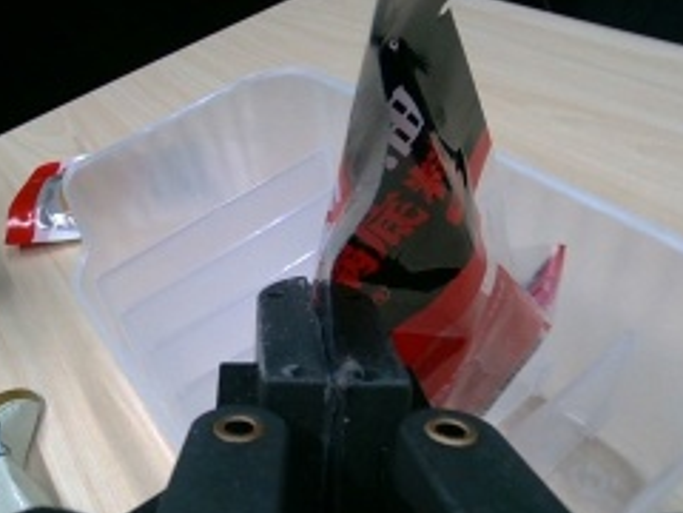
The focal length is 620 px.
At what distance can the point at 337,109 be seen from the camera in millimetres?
288

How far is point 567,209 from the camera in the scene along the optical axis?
0.700 ft

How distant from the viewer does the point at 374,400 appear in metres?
0.076

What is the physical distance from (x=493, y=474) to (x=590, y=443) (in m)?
0.201

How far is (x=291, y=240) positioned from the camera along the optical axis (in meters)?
0.277

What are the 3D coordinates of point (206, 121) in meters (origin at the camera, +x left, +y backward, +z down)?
(0.066, -0.294, -0.065)

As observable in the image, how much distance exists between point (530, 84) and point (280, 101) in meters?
0.210

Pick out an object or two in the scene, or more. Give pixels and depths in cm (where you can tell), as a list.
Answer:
- red packet (414,212): 9.9 cm
- clear bin (186,212)

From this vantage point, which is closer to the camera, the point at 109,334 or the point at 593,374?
the point at 593,374

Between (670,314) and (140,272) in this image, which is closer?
(670,314)

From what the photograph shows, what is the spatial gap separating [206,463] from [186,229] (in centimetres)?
21.2

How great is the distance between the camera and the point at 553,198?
0.707 feet

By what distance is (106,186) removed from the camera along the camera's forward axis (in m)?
0.271

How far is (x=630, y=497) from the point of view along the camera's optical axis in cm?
22.8

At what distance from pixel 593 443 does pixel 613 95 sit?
0.834 feet

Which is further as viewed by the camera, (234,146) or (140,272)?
(234,146)

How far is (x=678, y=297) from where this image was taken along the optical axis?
0.641ft

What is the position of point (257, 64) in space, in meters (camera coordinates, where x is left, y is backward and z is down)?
(0.072, -0.519, -0.160)
